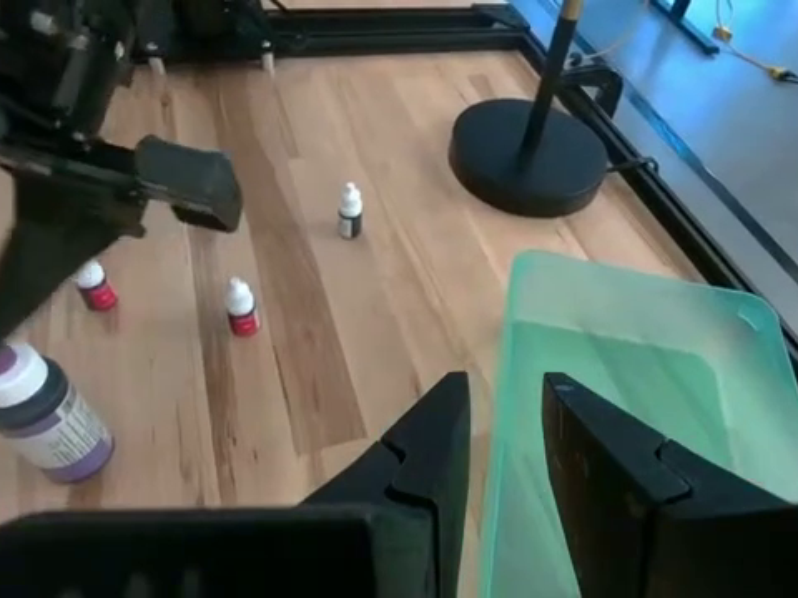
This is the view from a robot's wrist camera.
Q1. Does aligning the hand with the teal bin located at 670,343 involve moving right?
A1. Yes

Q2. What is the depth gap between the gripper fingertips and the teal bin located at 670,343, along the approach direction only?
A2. The teal bin located at 670,343 is 28.7 cm ahead.

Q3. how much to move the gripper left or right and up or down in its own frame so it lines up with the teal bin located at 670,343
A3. It's 15.3 cm right and 12.3 cm down.

